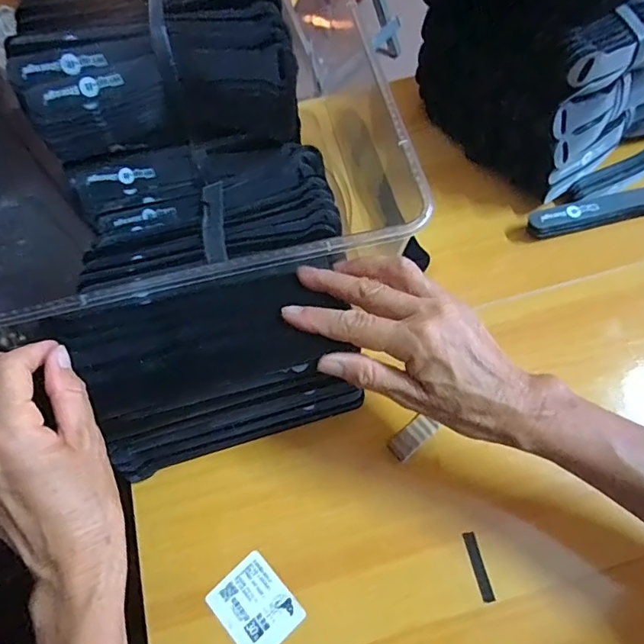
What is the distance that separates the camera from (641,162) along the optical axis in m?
0.48

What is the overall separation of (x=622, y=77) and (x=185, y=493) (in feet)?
1.65

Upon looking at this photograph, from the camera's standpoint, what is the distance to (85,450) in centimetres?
27.1

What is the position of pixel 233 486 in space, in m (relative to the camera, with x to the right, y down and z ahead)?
(-0.071, 0.132, 0.397)

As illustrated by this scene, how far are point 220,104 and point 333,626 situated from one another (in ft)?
1.34

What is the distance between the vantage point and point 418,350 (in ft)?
0.94

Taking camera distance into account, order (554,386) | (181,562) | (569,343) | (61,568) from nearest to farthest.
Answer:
(61,568)
(554,386)
(181,562)
(569,343)

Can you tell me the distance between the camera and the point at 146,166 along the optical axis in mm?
446

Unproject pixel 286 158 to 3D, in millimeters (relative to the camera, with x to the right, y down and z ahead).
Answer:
(-31, -142, 437)

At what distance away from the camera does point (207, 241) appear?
0.39 m

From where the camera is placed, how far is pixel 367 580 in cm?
36.0

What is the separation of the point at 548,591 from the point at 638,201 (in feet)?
1.14

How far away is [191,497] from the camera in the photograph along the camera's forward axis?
15.62 inches

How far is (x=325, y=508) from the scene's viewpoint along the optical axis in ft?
1.25

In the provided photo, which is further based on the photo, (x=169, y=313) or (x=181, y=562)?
(x=181, y=562)

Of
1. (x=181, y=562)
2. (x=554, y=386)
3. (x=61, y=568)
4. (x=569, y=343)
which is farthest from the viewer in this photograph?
(x=569, y=343)

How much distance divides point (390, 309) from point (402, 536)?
0.601ft

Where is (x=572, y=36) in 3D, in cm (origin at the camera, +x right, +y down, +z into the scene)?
(18.6, -21.1, 37.3)

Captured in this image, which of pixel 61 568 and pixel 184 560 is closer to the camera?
pixel 61 568

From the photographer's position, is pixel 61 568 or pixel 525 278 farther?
pixel 525 278

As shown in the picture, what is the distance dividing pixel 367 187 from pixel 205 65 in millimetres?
204

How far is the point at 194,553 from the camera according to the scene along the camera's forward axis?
380 mm

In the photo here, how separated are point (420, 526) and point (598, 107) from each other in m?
0.38
